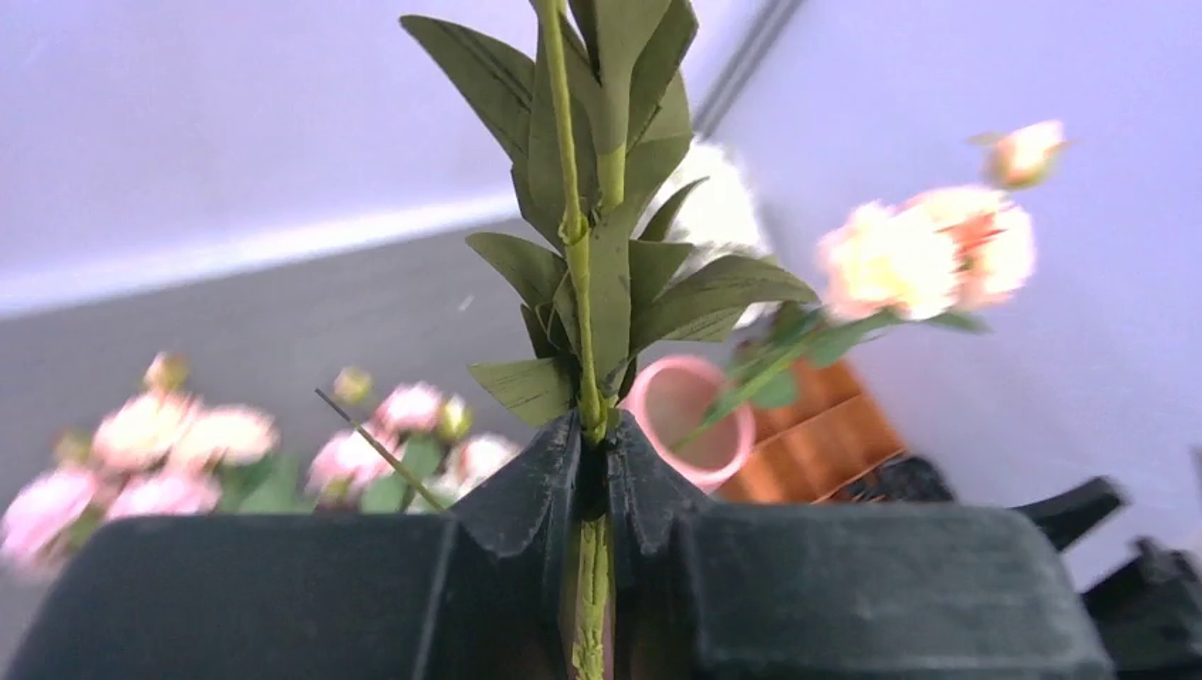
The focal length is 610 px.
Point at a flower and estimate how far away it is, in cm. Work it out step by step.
Location: (139, 431)
Edge pixels: (124, 406), (168, 450)
Apparent size = sqrt((168 - 124)**2 + (450 - 406)**2) = 62 px
Actual size ~ 4.8 cm
Distance = focal length * actual size / apparent size = 610 * 4.8 / 62 = 47.2 cm
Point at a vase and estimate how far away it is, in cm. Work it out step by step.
Location: (678, 386)
Edge pixels: (654, 363), (735, 473)
Apparent size = sqrt((735 - 654)**2 + (473 - 363)**2) = 137 px
Actual size ~ 8.9 cm
Distance = focal length * actual size / apparent size = 610 * 8.9 / 137 = 39.6 cm
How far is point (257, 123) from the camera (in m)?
0.523
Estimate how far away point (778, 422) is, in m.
0.794
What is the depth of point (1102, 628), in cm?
26.3
